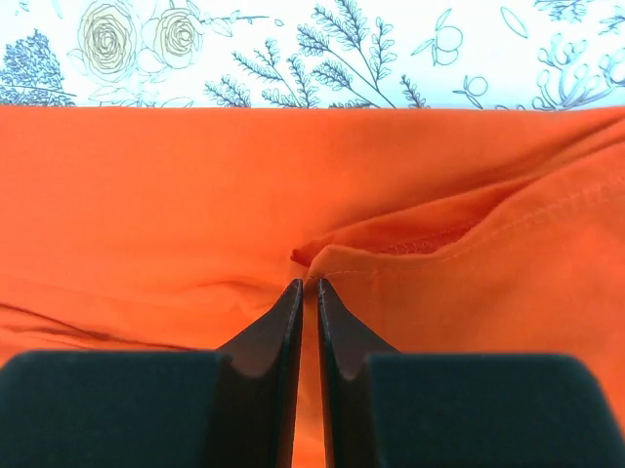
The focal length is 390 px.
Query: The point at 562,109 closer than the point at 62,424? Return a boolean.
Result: false
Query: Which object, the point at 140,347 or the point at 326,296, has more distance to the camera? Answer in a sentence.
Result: When the point at 140,347 and the point at 326,296 are compared by camera distance, the farther is the point at 140,347.
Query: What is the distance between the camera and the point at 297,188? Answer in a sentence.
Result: The point at 297,188 lies at roughly 0.165 m from the camera.
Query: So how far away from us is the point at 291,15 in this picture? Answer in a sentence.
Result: The point at 291,15 has a depth from the camera of 0.156 m.
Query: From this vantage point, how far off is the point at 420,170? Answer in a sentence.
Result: The estimated depth of the point at 420,170 from the camera is 0.146 m.
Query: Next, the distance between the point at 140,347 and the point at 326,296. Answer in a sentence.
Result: The point at 140,347 and the point at 326,296 sit about 0.141 m from each other.
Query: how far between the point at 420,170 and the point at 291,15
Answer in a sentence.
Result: A string stretched from the point at 420,170 to the point at 291,15 would measure 0.083 m.
